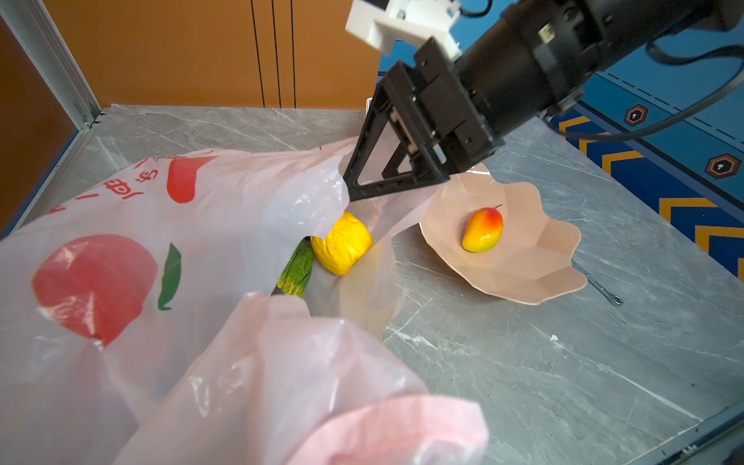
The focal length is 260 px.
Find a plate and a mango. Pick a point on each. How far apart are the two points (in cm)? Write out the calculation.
Plate: pixel (555, 258), depth ≈ 39.5 cm
Mango: pixel (483, 229), depth ≈ 40.9 cm
Offset in the image plane ≈ 11.1 cm
Depth offset = 40.9 - 39.5 = 1.4 cm
Straight-line distance = √(offset in the image plane² + depth offset²) = √(11.1² + 1.4²) = 11.2 cm
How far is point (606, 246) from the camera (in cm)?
49.0
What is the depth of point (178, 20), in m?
0.473
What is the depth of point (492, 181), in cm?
46.6
